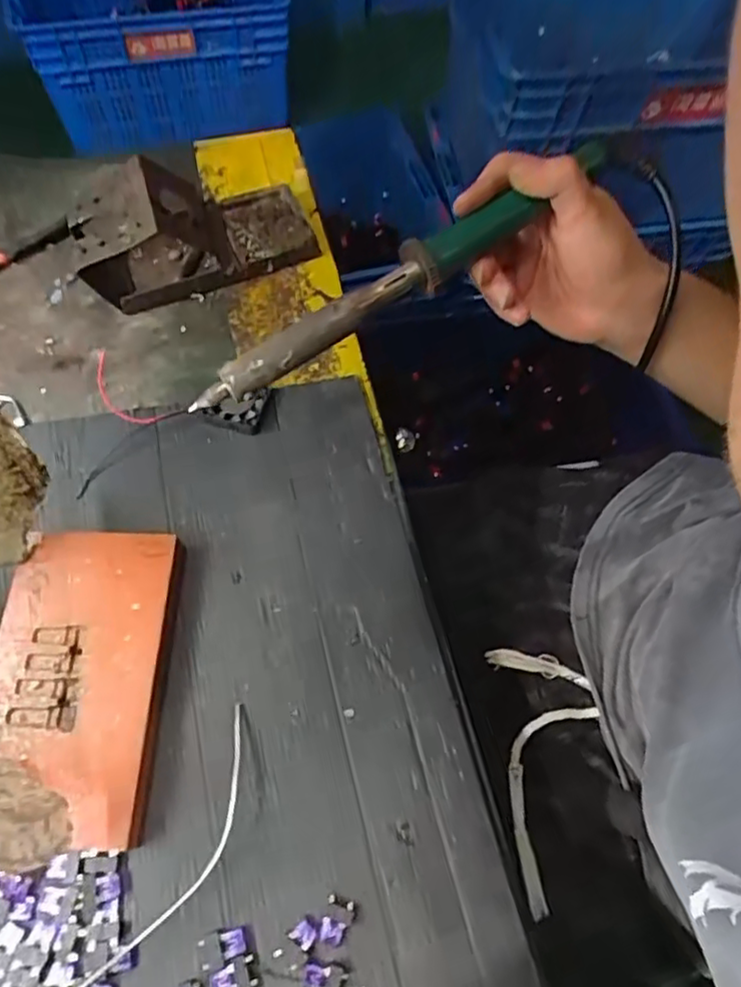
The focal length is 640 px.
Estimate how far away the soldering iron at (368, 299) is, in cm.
34.8
